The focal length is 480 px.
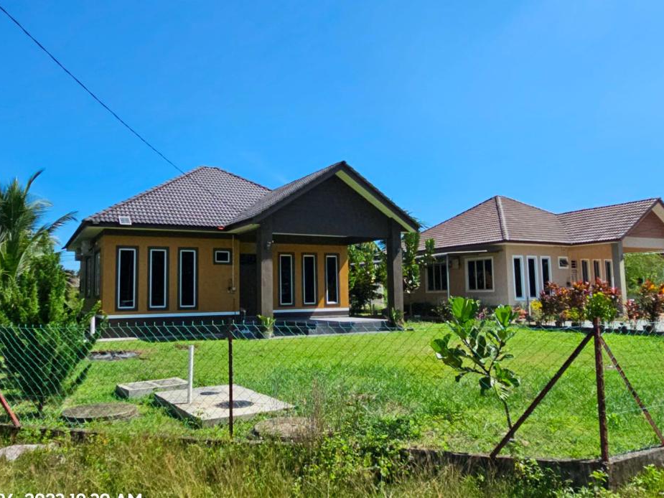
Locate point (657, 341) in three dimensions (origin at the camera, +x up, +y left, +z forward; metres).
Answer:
(-2.35, -8.22, 12.47)

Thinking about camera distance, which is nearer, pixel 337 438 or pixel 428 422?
pixel 337 438

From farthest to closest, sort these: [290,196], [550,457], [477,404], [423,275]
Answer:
[423,275] > [290,196] > [477,404] > [550,457]

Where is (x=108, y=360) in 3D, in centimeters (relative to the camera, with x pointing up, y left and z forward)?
(-248, 497, 1058)

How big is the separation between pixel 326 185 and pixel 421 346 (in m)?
6.67

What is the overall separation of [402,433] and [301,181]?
13.7 metres

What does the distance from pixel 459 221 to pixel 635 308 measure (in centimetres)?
1080

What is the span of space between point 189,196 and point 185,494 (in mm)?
15361

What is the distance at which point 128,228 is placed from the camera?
1528 centimetres

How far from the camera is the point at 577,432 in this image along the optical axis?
5.01 metres

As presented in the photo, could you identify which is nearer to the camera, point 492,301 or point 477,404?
point 477,404

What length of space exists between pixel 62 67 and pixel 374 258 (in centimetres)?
1967

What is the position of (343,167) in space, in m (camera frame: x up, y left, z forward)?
(2.73, -0.38, 16.17)

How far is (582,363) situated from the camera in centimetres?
905

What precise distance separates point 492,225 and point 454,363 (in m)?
19.9

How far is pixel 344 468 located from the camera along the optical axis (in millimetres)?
3932

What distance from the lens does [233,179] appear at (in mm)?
20867

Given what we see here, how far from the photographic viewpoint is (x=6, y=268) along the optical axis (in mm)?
17851

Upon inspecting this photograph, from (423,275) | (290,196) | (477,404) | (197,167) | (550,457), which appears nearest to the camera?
(550,457)

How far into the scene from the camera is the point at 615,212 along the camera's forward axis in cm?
2349

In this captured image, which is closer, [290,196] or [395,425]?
[395,425]

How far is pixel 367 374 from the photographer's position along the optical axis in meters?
7.86

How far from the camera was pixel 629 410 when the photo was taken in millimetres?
5761
